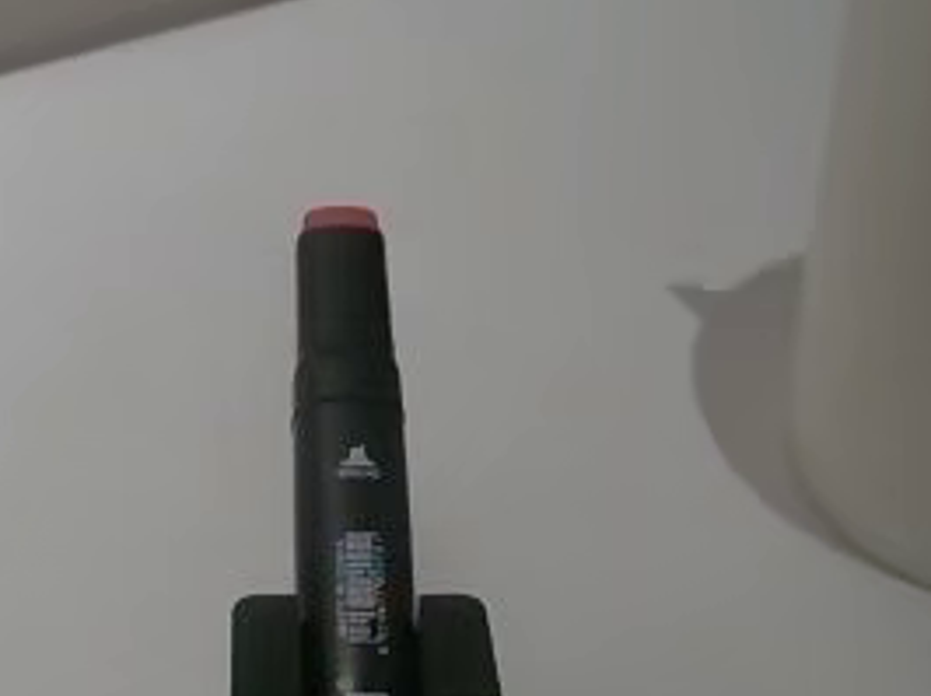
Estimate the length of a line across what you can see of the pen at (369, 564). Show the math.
Actual size ~ 1.5 cm
Endpoints: (295, 567), (411, 563)
Apparent size = sqrt((411 - 295)**2 + (567 - 563)**2) = 116 px
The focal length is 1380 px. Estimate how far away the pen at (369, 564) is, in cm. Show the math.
Distance from the camera = focal length * actual size / apparent size = 1380 * 1.5 / 116 = 17.8 cm
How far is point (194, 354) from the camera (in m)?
0.282
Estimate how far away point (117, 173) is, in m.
0.330
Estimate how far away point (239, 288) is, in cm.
29.6
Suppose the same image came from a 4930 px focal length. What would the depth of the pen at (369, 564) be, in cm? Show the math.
Distance from the camera = focal length * actual size / apparent size = 4930 * 1.5 / 116 = 63.8 cm
